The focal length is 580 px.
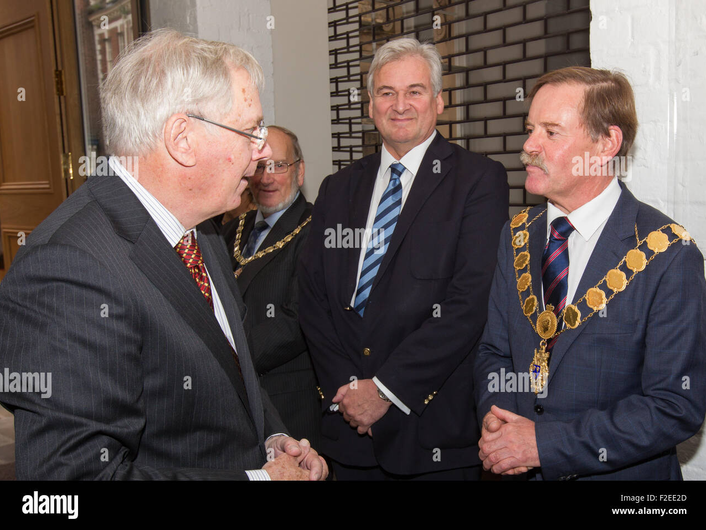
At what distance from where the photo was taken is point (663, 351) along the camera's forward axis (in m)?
1.46

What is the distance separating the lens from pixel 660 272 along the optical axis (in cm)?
150

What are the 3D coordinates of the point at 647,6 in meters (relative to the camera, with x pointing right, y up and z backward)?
(1.00, 0.87, -1.96)

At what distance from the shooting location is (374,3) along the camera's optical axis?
4.06 m

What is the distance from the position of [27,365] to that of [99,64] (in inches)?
157

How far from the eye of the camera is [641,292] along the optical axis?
1.52 m

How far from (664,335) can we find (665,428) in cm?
23

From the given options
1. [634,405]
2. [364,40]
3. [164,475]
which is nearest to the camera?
[164,475]

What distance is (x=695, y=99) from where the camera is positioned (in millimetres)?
1910

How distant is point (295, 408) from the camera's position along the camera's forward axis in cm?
258

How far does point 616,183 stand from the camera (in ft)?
5.56

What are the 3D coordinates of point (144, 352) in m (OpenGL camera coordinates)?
(-0.43, -0.18, -1.20)

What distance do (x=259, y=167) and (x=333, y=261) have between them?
2.62 feet

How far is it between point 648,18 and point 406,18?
6.80 ft

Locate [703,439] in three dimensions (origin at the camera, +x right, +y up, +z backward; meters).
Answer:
(1.19, -0.59, -1.96)

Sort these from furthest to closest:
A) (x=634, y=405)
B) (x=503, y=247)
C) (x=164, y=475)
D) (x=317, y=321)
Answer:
(x=317, y=321)
(x=503, y=247)
(x=634, y=405)
(x=164, y=475)

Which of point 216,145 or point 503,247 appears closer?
point 216,145

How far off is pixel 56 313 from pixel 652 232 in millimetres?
1445

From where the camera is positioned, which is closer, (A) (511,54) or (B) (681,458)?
(B) (681,458)

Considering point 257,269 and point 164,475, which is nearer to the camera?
point 164,475

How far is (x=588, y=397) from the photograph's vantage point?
157 cm

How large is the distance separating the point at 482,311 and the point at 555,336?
46 cm

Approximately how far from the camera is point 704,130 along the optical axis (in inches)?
75.1
